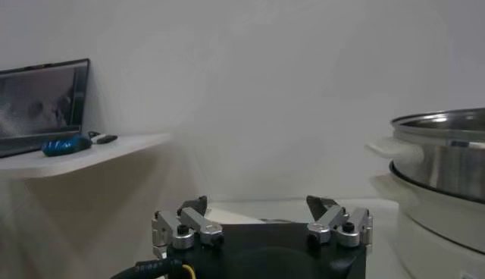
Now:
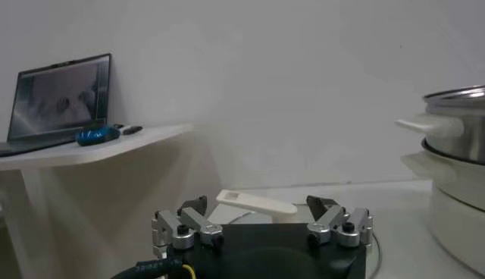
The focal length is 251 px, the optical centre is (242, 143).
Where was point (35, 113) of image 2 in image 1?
[5, 116]
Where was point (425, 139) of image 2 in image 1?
[392, 162]
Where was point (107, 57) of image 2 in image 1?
[85, 63]
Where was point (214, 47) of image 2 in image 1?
[195, 58]
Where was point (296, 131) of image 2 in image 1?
[275, 145]
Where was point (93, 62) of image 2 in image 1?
[70, 67]
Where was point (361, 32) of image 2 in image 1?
[339, 52]
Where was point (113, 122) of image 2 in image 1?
[88, 128]
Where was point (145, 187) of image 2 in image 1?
[121, 197]
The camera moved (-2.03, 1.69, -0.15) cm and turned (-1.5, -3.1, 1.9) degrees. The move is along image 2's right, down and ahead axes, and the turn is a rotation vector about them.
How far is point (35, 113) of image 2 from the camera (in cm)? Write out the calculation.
Same point in image 1: (5, 116)
Lens distortion: small
With the camera's turn undone = (5, 116) rotated by (1.5, 3.1, -1.9) degrees = (28, 118)
Shift in x = 28 - 35 = -7 px, too small to triangulate
Depth: about 78.0 cm
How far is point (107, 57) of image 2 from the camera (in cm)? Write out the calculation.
Same point in image 1: (85, 63)
Lens distortion: small
With the camera's turn undone = (85, 63) rotated by (1.5, 3.1, -1.9) degrees = (100, 63)
Shift in x = 100 - 107 = -7 px, too small to triangulate
Depth: about 74.3 cm
